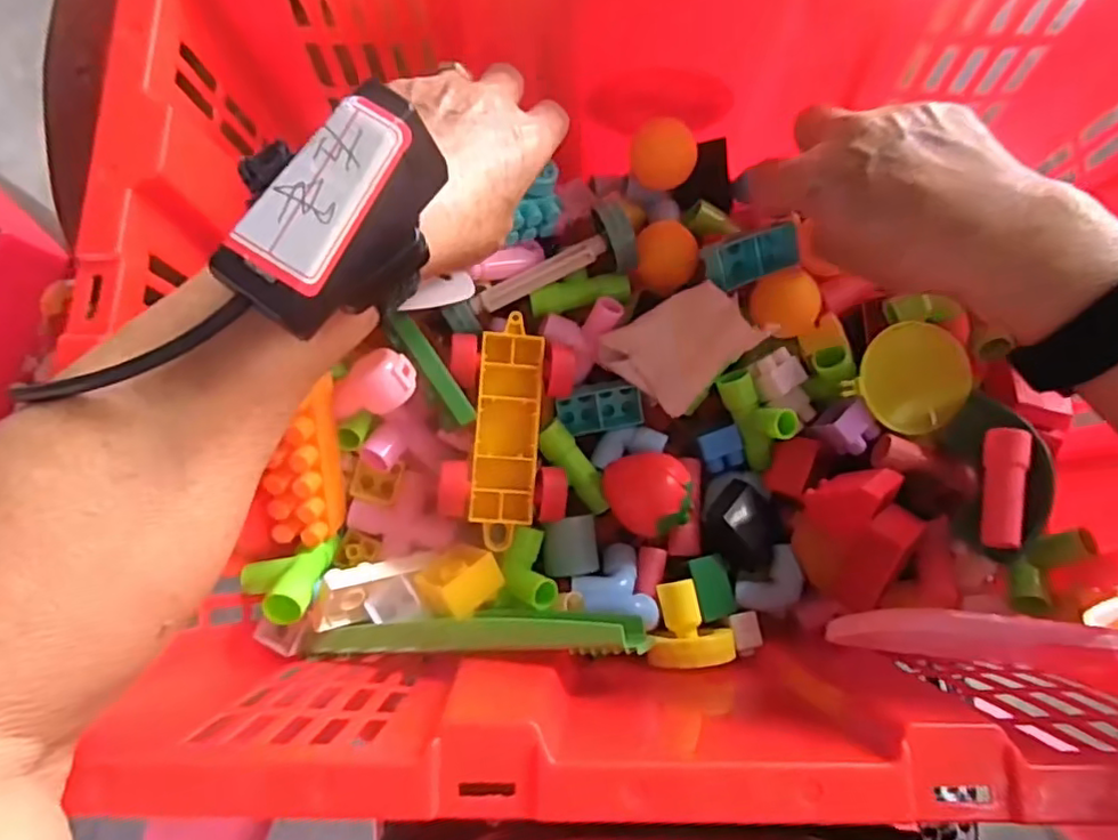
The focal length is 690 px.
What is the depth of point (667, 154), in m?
0.381
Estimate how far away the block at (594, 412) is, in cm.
39.3
